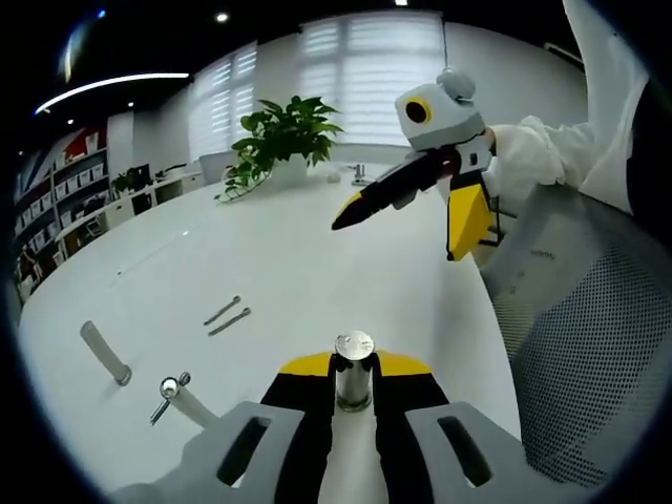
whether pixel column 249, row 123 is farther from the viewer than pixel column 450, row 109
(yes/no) yes
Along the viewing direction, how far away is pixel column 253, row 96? 219.7 cm
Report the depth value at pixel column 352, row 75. 182.9 cm
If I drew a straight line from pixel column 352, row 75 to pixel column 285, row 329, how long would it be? 261.6 cm
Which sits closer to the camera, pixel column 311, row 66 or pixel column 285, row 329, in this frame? pixel column 285, row 329
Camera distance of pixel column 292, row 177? 76.6 cm
